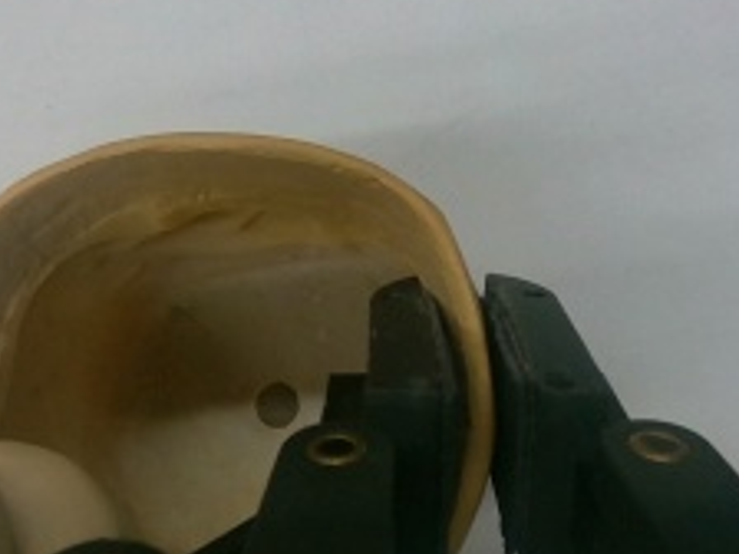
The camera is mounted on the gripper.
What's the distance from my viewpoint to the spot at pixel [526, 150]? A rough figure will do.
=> About 17 centimeters
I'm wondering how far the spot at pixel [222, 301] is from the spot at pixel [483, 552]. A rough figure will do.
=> About 8 centimeters
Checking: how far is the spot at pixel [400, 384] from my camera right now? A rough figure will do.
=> About 8 centimeters
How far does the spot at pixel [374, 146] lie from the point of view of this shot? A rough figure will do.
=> About 18 centimeters
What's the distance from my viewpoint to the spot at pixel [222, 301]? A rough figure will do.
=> About 15 centimeters
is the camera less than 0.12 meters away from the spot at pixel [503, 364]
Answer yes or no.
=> Yes
